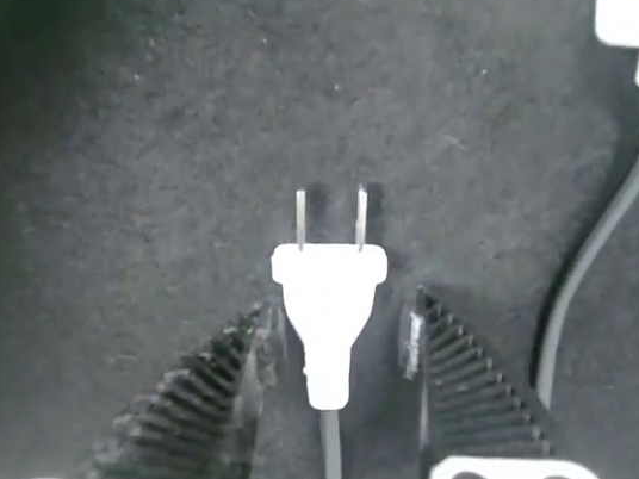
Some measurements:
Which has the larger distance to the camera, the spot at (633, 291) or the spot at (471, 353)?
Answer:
spot at (633, 291)
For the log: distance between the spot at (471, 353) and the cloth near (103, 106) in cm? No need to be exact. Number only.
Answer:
9
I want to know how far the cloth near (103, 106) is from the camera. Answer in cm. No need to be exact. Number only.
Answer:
12
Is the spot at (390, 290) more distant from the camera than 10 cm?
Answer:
Yes.
